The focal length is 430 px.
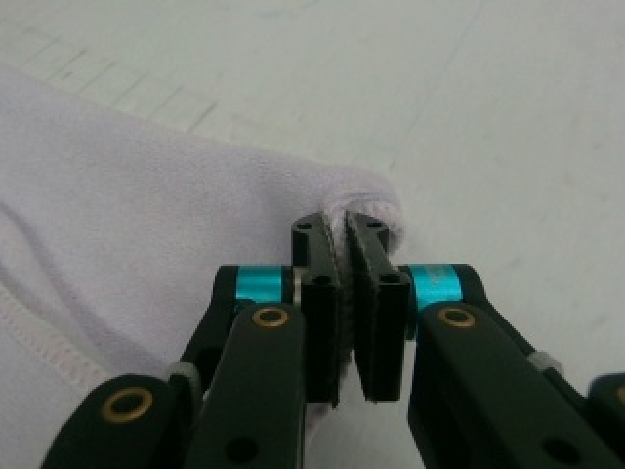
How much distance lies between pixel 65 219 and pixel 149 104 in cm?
6.3

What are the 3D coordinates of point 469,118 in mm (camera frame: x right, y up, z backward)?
(61, 45, -167)

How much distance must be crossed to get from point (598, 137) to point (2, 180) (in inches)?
8.69

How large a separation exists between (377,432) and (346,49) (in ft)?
0.510

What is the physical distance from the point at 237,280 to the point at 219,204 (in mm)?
52

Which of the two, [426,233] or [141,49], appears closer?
[426,233]

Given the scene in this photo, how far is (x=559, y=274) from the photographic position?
13.2 centimetres

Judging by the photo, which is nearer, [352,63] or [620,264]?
[620,264]

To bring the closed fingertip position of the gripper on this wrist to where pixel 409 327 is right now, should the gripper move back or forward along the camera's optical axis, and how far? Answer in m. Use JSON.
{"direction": "back", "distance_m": 0.032}

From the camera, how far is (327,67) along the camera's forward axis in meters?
0.183

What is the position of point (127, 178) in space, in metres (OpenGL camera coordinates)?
(-0.064, 0.019, -0.143)

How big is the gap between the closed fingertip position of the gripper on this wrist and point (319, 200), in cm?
1.9

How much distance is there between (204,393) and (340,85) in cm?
14.3

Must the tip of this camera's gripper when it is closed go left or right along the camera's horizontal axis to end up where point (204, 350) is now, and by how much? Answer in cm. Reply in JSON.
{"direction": "left", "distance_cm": 2.2}

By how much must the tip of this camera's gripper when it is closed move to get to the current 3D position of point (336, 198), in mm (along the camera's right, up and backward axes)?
(3, 17, -9)

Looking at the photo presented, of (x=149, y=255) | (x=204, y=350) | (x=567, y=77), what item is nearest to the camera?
(x=204, y=350)

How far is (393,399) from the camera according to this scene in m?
0.083

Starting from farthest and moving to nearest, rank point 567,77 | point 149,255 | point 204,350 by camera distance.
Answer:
1. point 567,77
2. point 149,255
3. point 204,350

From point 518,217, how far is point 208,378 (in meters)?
0.116

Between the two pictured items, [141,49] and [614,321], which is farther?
[141,49]

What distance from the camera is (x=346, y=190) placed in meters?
0.125

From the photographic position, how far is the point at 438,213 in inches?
5.66

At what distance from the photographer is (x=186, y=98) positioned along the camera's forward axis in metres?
0.174

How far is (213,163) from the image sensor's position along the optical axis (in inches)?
5.36

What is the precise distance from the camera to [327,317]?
0.079m

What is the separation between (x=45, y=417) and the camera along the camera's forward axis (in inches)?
3.87

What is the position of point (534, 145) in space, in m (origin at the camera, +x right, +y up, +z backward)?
(0.081, 0.033, -0.160)
